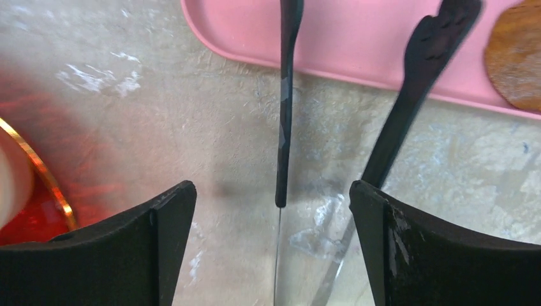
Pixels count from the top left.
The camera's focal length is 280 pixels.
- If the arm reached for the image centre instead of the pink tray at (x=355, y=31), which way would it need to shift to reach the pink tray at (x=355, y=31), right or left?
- right
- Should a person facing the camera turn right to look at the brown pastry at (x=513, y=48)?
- no
